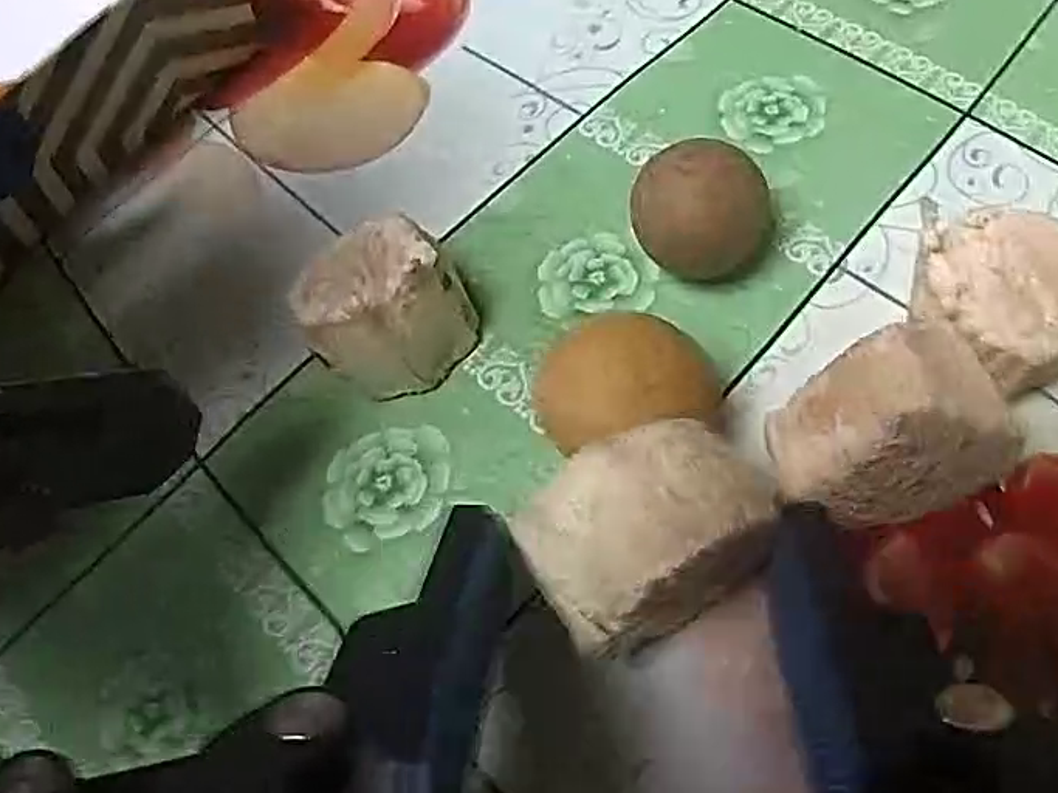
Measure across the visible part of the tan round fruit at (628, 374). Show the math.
Physical span ≈ 2.4 cm
Endpoints: (533, 395), (707, 357)
Apparent span = √((707 - 533)² + (395 - 357)²) = 178 px
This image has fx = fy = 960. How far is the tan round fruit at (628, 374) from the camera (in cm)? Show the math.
Distance from the camera = focal length · physical span / apparent span = 960 · 2.4 / 178 = 12.9 cm
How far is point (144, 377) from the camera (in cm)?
10.8
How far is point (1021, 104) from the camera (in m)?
0.17
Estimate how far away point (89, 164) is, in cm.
18.1
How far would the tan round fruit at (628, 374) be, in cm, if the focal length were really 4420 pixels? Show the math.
Distance from the camera = focal length · physical span / apparent span = 4420 · 2.4 / 178 = 59.6 cm
